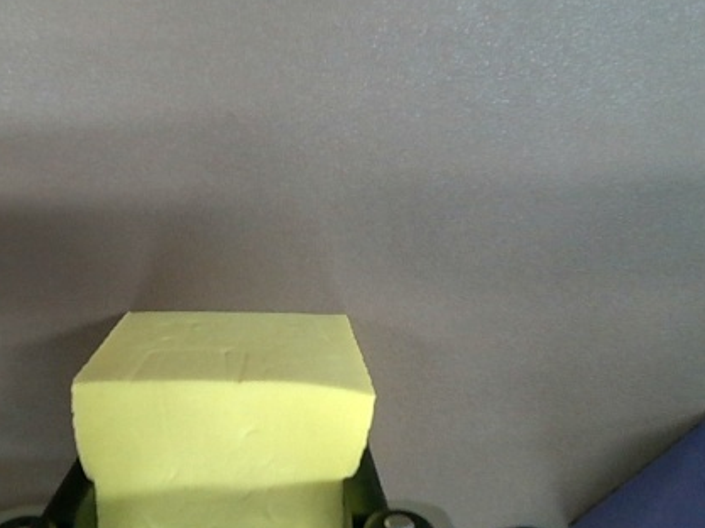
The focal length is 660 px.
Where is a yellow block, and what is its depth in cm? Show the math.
Location: (222, 423)
Opposite edges: (88, 472), (350, 472)
Apparent span = 350 - 88 = 262 px
Physical span ≈ 5.3 cm
Distance from the camera = focal length * physical span / apparent span = 660 * 5.3 / 262 = 13.4 cm
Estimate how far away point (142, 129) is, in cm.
18.1
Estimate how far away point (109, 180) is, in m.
0.18
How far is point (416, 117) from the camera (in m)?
0.18
